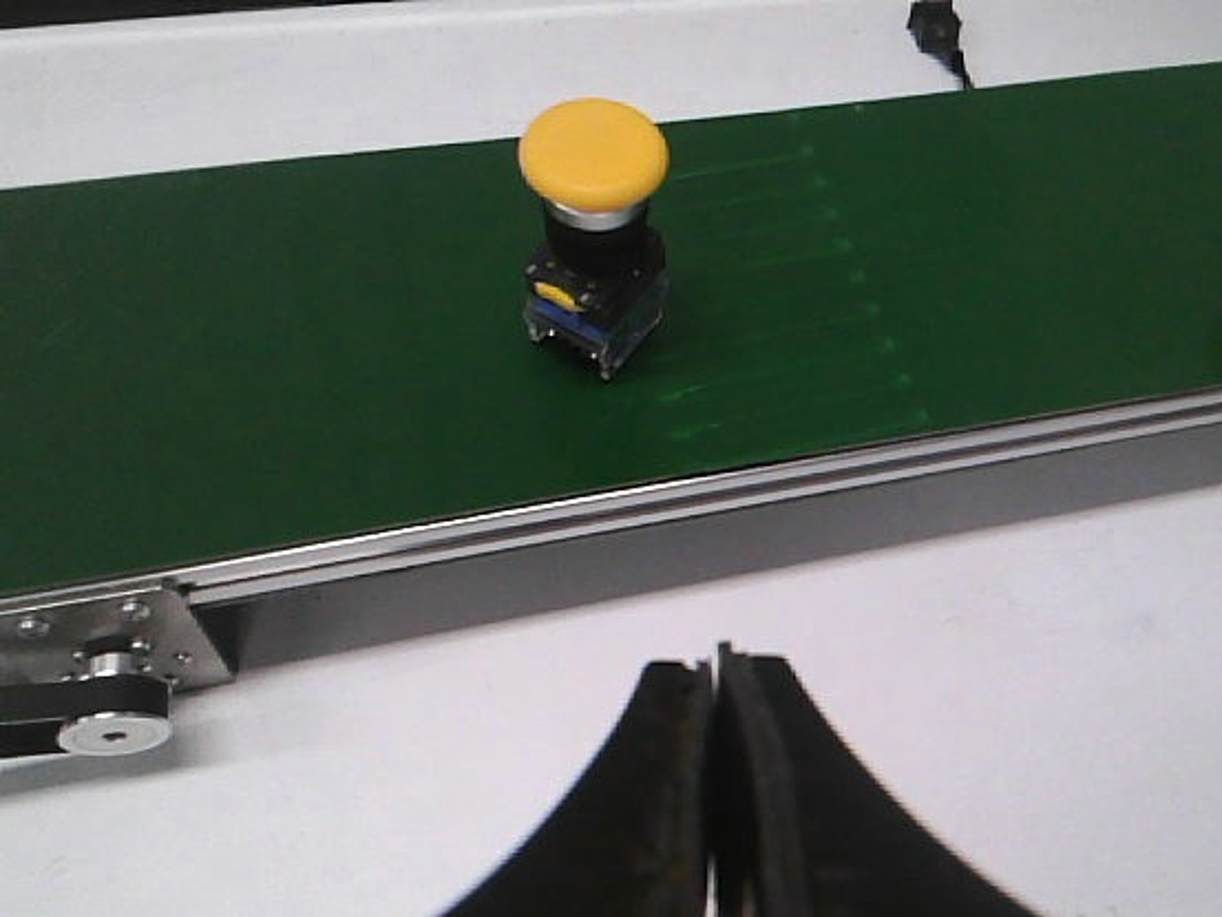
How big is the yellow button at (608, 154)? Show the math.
Actual size ≈ 3.8 cm
Endpoints: (520, 154), (668, 154)
Apparent size = 668 - 520 = 148 px
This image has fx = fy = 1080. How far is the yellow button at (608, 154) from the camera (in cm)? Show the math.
Distance from the camera = focal length × actual size / apparent size = 1080 × 3.8 / 148 = 27.7 cm
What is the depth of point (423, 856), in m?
0.322
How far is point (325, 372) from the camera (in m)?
0.327
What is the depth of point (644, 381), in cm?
33.5
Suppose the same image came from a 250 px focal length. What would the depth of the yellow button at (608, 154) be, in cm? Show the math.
Distance from the camera = focal length × actual size / apparent size = 250 × 3.8 / 148 = 6.4 cm
